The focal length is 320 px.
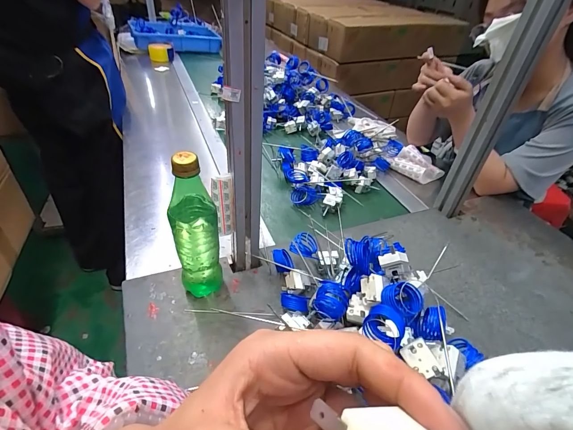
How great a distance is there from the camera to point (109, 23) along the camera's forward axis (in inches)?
40.05

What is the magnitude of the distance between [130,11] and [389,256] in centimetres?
196.1

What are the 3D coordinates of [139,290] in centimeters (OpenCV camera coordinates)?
(-23.2, 11.9, 50.3)

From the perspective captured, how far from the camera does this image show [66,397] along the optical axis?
0.801 feet

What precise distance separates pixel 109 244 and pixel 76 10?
801 millimetres

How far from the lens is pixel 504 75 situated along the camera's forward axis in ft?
1.77

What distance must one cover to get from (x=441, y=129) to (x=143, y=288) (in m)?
0.87

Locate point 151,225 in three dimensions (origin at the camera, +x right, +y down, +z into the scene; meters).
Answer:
(-0.263, 0.021, 0.619)

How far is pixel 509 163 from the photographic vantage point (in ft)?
2.44

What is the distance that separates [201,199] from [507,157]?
2.382ft

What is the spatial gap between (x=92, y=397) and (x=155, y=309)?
0.24 m

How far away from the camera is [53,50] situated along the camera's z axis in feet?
2.57

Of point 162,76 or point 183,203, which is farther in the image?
point 162,76

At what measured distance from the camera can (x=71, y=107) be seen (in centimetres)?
86.8

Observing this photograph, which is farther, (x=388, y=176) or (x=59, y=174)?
(x=59, y=174)

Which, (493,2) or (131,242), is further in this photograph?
(493,2)

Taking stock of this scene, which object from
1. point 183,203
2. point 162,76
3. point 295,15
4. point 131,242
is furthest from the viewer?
point 295,15

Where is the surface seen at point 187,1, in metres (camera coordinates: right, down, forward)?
(-0.506, -1.093, 1.626)

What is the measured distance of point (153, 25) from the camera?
1.46 meters

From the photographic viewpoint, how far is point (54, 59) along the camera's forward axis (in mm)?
796

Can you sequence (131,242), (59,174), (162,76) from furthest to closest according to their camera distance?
1. (162,76)
2. (59,174)
3. (131,242)

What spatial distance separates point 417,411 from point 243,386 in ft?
0.20

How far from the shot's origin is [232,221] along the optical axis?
19.66 inches
